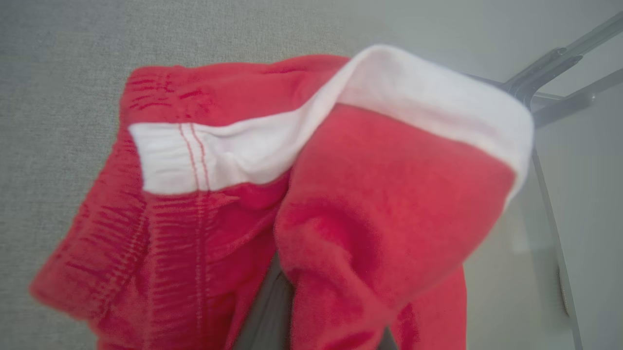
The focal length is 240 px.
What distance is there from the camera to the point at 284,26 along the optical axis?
0.682 feet

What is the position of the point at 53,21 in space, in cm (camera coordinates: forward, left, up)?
(15.3, 17.8, 12.0)

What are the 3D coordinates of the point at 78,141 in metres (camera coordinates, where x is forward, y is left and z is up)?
(0.135, 0.136, 0.031)

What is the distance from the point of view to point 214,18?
191 millimetres

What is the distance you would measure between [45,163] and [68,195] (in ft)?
0.079

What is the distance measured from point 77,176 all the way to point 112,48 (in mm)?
95

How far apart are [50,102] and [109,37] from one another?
62mm

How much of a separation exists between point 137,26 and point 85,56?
43 mm

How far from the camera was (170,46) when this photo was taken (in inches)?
6.72

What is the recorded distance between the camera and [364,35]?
0.761ft

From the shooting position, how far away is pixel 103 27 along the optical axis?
161mm

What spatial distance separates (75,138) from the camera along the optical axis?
0.135m

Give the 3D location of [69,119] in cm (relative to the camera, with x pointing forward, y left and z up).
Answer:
(13.7, 14.4, 4.5)

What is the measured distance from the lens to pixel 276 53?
0.638 ft

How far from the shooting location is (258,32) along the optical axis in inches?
7.79

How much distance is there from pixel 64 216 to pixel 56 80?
0.089m

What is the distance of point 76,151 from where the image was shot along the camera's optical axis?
0.437 ft
